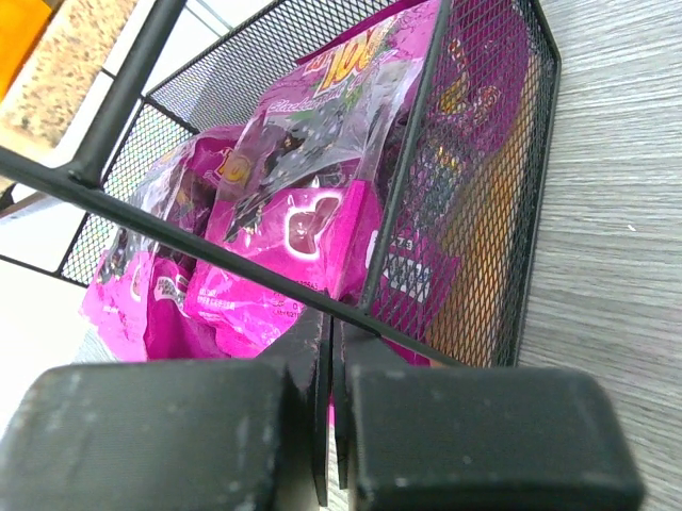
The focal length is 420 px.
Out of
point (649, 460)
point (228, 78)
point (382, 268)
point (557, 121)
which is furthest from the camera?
point (228, 78)

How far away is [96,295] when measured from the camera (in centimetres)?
26.6

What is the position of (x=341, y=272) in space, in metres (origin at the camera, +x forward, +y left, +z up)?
(0.123, 0.000, -0.005)

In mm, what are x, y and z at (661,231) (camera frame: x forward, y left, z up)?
(146, -113, 8)

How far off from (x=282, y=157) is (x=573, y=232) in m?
0.125

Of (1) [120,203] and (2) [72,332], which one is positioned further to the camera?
(2) [72,332]

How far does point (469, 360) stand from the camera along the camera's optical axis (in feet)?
0.458

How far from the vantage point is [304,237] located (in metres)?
0.148

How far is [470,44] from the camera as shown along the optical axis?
0.449 feet

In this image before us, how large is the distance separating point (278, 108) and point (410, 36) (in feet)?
0.253

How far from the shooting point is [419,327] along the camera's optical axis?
11.6cm

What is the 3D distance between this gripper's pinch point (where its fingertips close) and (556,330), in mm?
84

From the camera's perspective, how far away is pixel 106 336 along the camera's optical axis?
25.4cm

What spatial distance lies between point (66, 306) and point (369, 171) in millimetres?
553

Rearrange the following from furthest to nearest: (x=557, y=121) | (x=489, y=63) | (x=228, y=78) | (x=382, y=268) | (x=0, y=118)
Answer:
(x=0, y=118), (x=228, y=78), (x=557, y=121), (x=489, y=63), (x=382, y=268)

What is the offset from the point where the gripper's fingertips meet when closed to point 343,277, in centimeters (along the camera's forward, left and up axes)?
(-2.8, -0.3, 1.1)

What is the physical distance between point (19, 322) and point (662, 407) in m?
0.625

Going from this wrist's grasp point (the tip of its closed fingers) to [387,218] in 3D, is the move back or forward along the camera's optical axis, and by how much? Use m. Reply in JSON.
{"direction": "back", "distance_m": 0.048}

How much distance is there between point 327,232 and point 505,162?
78 millimetres

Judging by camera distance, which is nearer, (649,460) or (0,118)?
(649,460)

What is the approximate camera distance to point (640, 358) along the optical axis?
0.445 feet

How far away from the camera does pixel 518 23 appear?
16.5 cm

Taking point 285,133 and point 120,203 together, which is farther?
point 285,133

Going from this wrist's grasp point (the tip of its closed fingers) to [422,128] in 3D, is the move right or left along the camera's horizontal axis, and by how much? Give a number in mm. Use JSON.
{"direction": "right", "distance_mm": 25}

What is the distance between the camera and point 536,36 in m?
0.178

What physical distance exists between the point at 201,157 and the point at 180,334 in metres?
0.099

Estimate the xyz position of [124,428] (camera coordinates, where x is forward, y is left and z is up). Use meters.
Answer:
(0.031, 0.017, -0.013)
